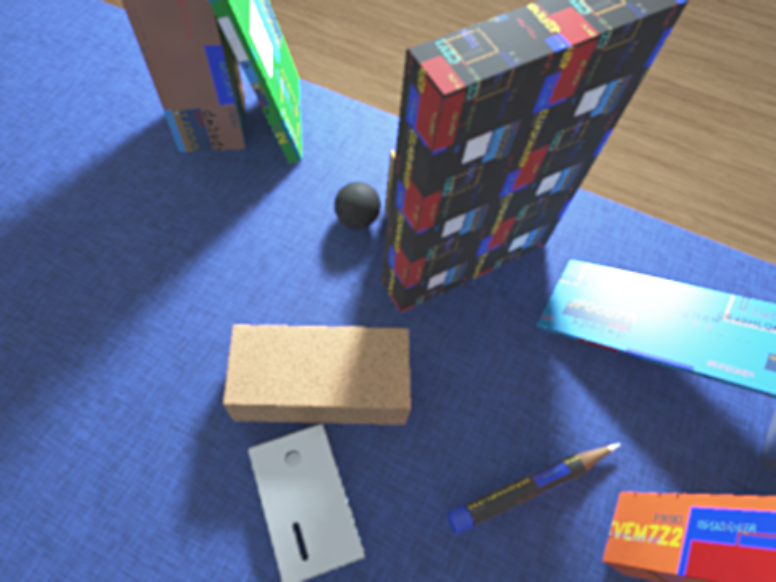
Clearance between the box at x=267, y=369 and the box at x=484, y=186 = 31 mm
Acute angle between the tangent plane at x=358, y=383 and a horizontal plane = 0 degrees
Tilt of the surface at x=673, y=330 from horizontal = 25 degrees
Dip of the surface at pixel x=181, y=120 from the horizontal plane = 90 degrees
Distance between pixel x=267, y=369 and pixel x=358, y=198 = 158 mm
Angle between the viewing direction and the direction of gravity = 27 degrees
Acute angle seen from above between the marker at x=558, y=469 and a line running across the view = 25 degrees
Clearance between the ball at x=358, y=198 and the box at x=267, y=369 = 100 mm
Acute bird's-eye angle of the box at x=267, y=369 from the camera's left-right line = 1 degree
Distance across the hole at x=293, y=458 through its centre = 11 mm
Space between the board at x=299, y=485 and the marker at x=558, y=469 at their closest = 60 mm
